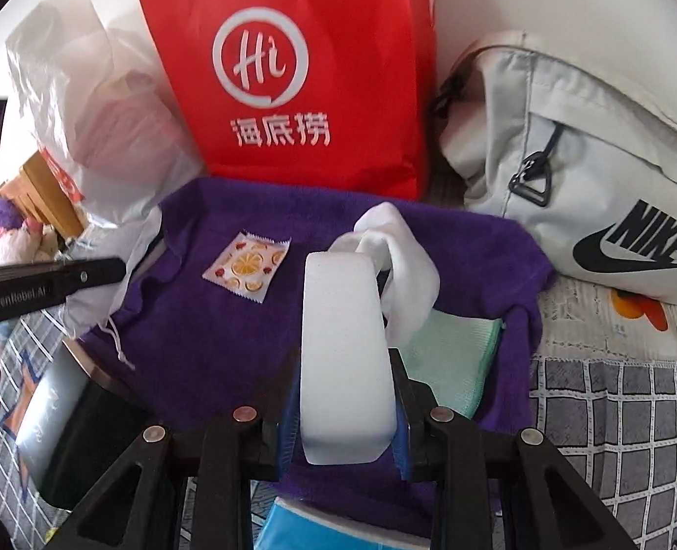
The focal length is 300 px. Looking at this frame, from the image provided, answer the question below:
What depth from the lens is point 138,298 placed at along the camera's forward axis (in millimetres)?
234

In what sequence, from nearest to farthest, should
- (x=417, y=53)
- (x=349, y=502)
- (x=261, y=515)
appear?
(x=349, y=502), (x=261, y=515), (x=417, y=53)

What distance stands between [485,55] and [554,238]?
14.5 cm

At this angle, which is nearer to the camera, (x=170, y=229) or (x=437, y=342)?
(x=437, y=342)

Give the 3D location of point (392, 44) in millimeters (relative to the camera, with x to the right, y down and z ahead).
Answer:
(33, -145, 148)

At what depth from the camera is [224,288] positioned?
240mm

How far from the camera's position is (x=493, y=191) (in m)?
0.206

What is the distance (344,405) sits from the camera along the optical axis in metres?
0.087

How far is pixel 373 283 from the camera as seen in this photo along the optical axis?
0.126 metres

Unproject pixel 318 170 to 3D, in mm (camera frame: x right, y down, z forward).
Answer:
(-17, -89, 246)

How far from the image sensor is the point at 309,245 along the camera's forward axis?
9.90 inches

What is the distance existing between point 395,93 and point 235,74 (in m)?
0.126

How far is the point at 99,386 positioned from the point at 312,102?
0.246 meters

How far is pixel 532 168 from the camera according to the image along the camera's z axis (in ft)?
0.569

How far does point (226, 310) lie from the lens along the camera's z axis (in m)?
0.227

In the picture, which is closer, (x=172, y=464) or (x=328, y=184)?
(x=172, y=464)

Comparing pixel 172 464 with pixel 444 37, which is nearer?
pixel 172 464

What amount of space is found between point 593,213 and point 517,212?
0.202 feet

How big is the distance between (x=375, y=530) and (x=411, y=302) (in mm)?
119

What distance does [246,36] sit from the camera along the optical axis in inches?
6.37

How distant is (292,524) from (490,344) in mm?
150

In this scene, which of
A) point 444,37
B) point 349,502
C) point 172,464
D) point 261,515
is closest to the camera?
point 172,464

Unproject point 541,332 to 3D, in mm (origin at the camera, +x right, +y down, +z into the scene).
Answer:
(129, 36, 159)
